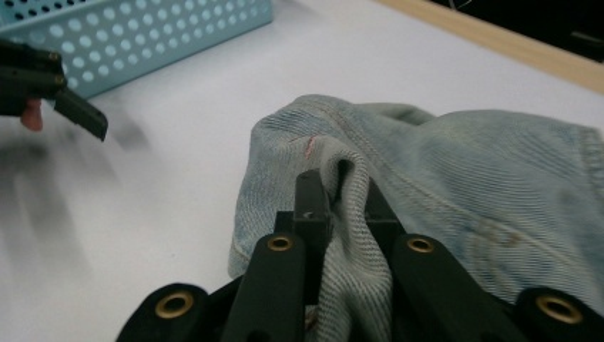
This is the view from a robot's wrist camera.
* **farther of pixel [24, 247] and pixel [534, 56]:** Pixel [534, 56]
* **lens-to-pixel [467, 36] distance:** 39.2 centimetres
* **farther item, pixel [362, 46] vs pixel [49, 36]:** Pixel [362, 46]
